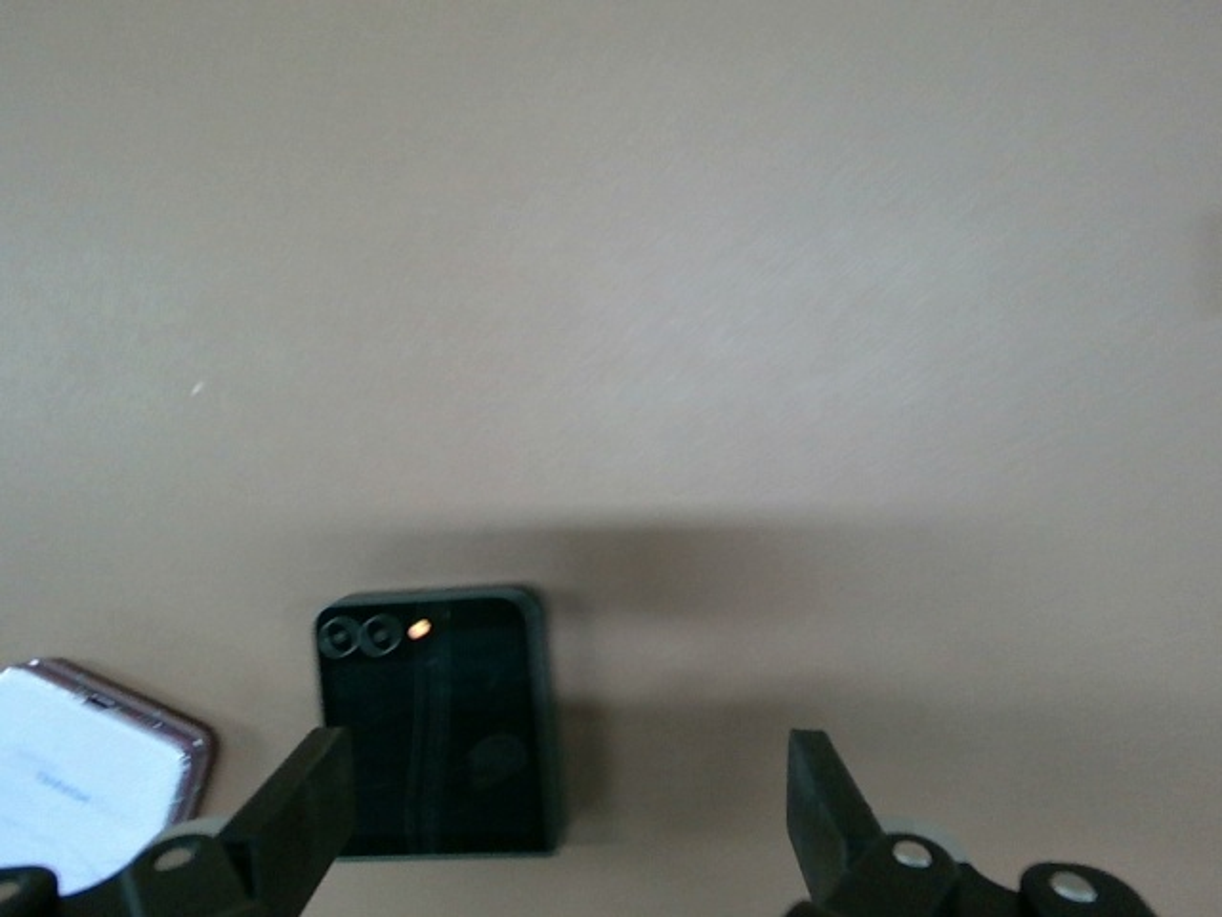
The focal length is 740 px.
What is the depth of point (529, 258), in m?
0.230
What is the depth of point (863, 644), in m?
0.224
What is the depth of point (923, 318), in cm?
21.7
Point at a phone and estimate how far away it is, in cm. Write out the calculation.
Position in the image: (434, 677)
Edge pixels: (426, 592), (451, 854)
Apparent span = √((451 − 426)² + (854 − 592)²) = 263 px
Actual span ≈ 7.9 cm
Depth = focal length × actual span / apparent span = 740 × 7.9 / 263 = 22.2 cm
